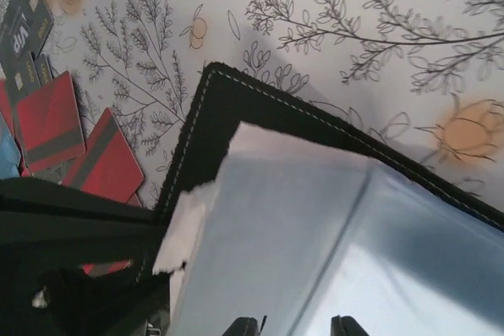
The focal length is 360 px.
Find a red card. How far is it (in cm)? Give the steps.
Position in the image: (50, 126)
Endpoints: (41, 87), (56, 163)
Apparent size = sqrt((56 - 41)**2 + (163 - 87)**2) = 77 px
Actual size ~ 5.4 cm
Distance from the camera = focal length * actual size / apparent size = 360 * 5.4 / 77 = 25.2 cm
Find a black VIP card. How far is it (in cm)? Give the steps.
Position in the image: (43, 61)
Endpoints: (40, 55), (46, 83)
Apparent size = sqrt((46 - 40)**2 + (83 - 55)**2) = 29 px
Actual size ~ 2.0 cm
Distance from the camera = focal length * actual size / apparent size = 360 * 2.0 / 29 = 24.8 cm
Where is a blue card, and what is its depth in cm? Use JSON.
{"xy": [2, 154], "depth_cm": 31.0}
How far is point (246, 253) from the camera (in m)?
0.108
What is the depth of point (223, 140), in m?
0.136
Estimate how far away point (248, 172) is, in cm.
9.3
